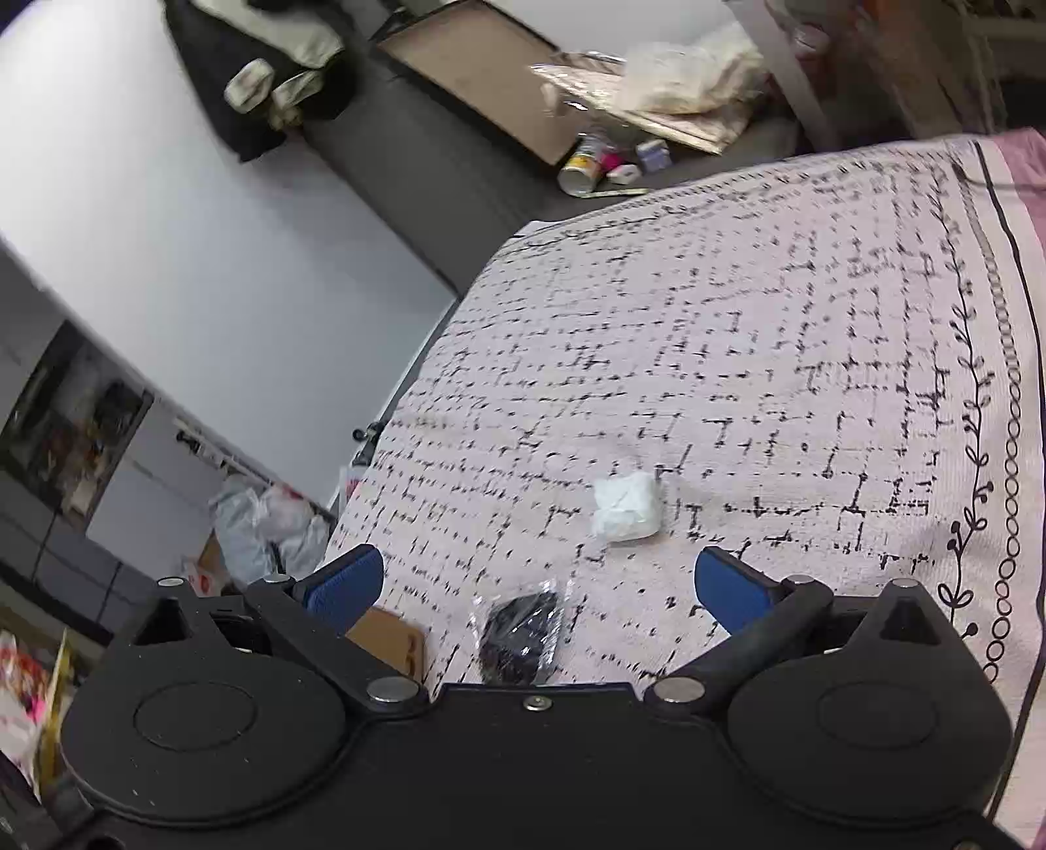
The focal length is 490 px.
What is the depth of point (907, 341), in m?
0.23
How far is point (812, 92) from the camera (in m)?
0.44
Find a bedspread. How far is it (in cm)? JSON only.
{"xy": [752, 340], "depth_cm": 32.6}
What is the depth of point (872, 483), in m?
0.20
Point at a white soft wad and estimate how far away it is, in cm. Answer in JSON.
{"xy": [625, 507], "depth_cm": 28.6}
